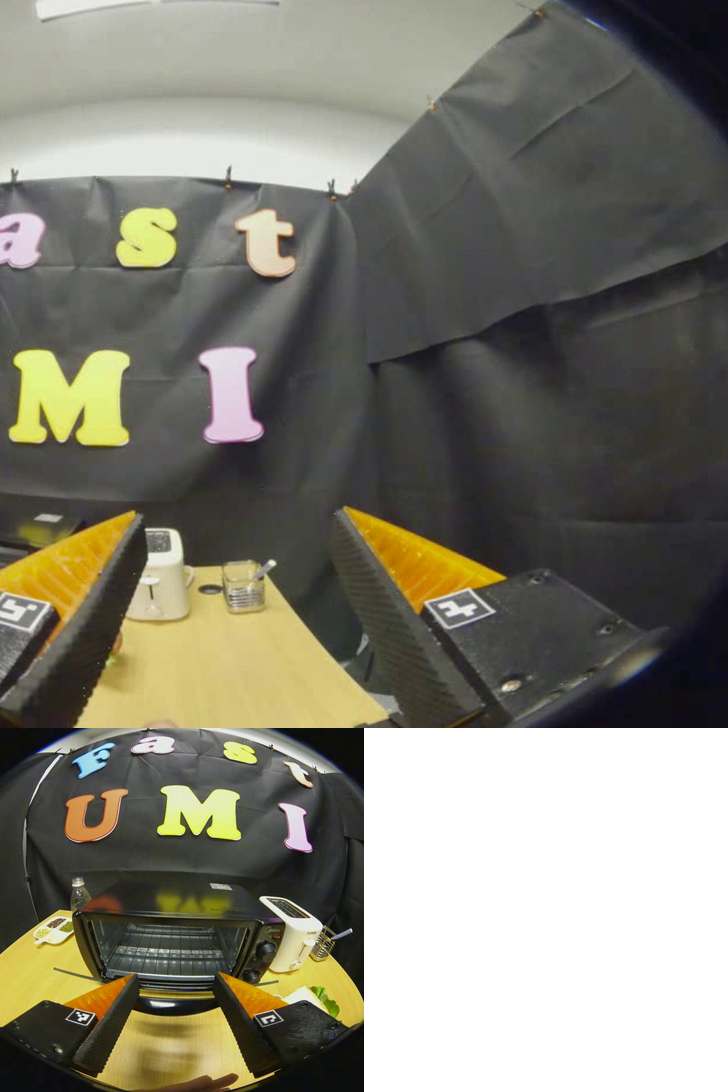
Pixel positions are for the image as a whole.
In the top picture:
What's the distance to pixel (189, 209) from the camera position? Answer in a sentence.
From the lens, pixel (189, 209) is about 43.7in away.
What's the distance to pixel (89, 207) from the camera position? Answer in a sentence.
From the lens, pixel (89, 207) is about 35.8in away.
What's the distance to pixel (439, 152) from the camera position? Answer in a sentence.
From the lens, pixel (439, 152) is about 33.5in away.
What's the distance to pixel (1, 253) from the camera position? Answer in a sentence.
From the lens, pixel (1, 253) is about 27.8in away.
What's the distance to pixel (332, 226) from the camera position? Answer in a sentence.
From the lens, pixel (332, 226) is about 52.1in away.
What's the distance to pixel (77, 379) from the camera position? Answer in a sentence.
From the lens, pixel (77, 379) is about 32.7in away.
